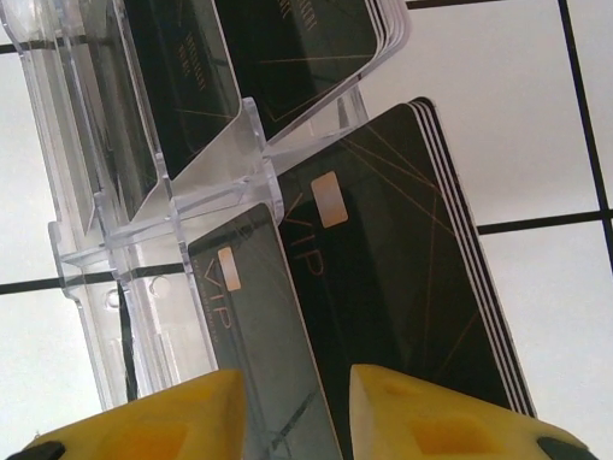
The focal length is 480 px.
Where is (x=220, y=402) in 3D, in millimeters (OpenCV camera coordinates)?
(-14, 27, 75)

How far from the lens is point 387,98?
200mm

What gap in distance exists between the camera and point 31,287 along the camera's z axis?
0.184 metres

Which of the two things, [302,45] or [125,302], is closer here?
[302,45]

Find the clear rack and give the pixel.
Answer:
(142,236)

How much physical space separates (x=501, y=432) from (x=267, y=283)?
0.190ft

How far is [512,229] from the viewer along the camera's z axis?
0.655 ft

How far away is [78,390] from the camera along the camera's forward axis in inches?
7.15

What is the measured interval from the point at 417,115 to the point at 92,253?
0.490 feet

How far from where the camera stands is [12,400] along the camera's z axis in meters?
0.180

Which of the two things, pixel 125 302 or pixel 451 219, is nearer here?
pixel 451 219

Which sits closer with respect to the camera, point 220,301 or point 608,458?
point 220,301

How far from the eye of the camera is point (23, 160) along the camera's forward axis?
0.188 m

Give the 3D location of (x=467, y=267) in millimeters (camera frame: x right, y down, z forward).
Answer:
(27, 6, 81)

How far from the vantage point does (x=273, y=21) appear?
0.330 ft

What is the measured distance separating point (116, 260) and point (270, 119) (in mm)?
108

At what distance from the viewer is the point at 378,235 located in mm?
93

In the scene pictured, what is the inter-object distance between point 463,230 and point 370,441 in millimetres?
37
